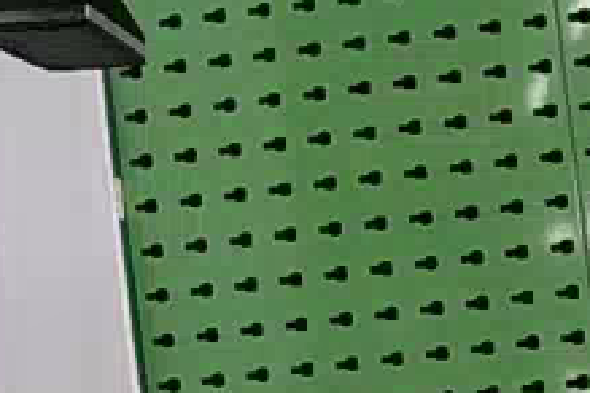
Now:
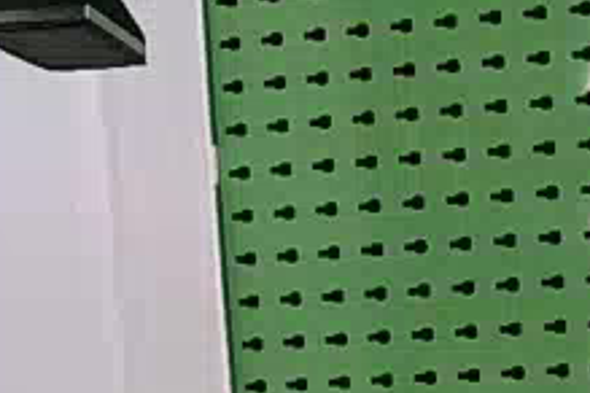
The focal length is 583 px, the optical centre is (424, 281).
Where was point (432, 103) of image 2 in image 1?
[345, 127]
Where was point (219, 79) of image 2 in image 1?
[121, 110]
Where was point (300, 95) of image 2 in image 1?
[207, 123]
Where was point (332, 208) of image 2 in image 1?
[246, 238]
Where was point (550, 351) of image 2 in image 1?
[479, 373]
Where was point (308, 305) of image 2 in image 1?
[225, 338]
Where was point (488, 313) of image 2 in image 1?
[414, 339]
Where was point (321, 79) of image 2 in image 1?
[229, 106]
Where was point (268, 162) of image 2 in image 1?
[176, 194]
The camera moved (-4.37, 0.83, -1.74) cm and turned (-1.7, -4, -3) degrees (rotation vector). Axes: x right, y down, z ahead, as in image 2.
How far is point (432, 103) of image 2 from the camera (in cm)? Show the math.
In image 1: (345, 127)
Lens distortion: small
Corrected for the turn = (345, 127) rotated by (1.7, 4, 3) degrees = (394, 107)
Disparity in x = 394 - 432 = -38 px
Pixels from centre = 394 - 424 = -30 px
Depth = (focal length * move right - pixels from centre * move ahead) / disparity = (583 * (-4.37) - (-30) * (-1.74)) / (-38) = (-2547.71 - 52.2) / (-38) = -2599.91 / (-38) = 68.4 cm
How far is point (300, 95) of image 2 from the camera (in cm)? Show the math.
In image 1: (207, 123)
Lens distortion: small
Corrected for the turn = (207, 123) rotated by (1.7, 4, 3) degrees = (259, 98)
Disparity in x = 259 - 300 = -41 px
Pixels from centre = 259 - 424 = -165 px
Depth = (focal length * move right - pixels from centre * move ahead) / disparity = (583 * (-4.37) - (-165) * (-1.74)) / (-41) = (-2547.71 - 287.1) / (-41) = -2834.81 / (-41) = 69.1 cm
